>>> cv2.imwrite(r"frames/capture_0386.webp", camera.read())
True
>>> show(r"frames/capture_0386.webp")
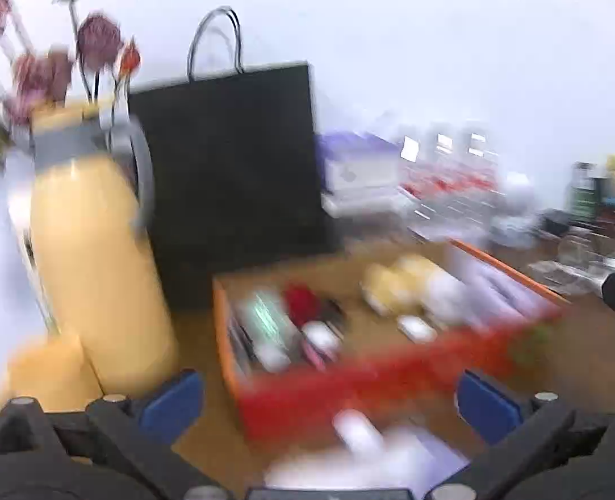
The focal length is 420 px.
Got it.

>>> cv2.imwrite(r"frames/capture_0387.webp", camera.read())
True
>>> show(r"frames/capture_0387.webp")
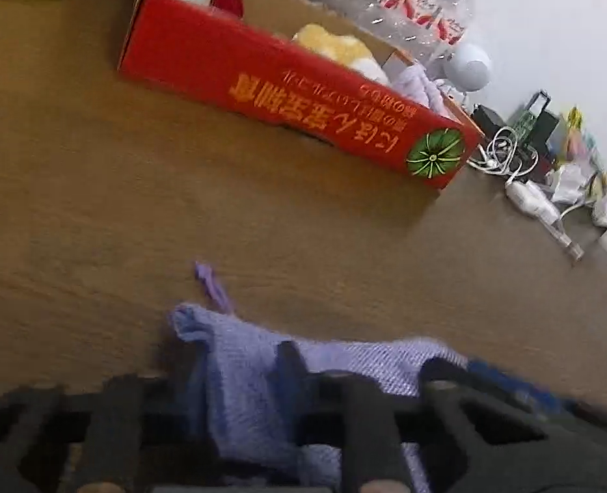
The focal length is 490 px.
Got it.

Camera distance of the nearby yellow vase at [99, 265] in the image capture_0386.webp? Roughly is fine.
It's about 16 inches away.

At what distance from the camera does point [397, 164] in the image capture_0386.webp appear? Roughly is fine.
21 inches or so.

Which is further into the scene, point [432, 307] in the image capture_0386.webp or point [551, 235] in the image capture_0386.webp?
Point [551, 235] in the image capture_0386.webp is the more distant one.

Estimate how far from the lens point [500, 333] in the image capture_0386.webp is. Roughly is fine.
14 inches, roughly.

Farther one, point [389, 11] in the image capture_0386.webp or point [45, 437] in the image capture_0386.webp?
Point [389, 11] in the image capture_0386.webp, by depth.

